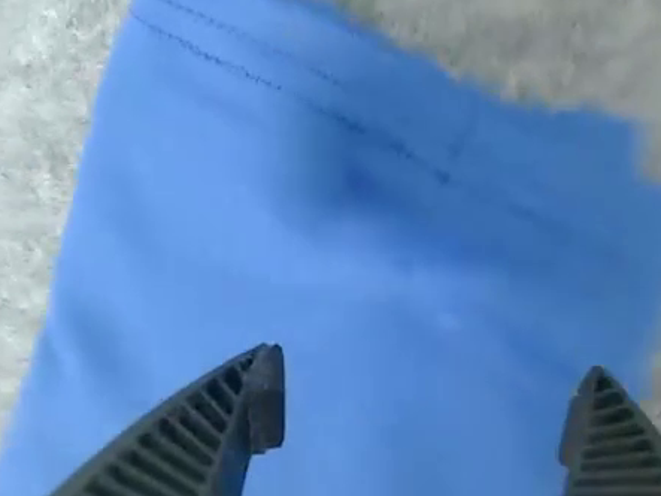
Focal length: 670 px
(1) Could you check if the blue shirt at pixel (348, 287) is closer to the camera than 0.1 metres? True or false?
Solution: False
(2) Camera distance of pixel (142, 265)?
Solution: About 0.195 metres
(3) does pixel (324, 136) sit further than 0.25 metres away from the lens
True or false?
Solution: False
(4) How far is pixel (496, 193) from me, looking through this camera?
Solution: About 0.176 metres
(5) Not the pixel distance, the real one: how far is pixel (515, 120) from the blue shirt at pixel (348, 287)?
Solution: About 0.062 metres
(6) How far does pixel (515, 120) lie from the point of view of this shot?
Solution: About 0.174 metres
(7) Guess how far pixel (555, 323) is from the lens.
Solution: About 0.176 metres
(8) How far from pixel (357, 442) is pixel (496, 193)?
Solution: About 0.079 metres
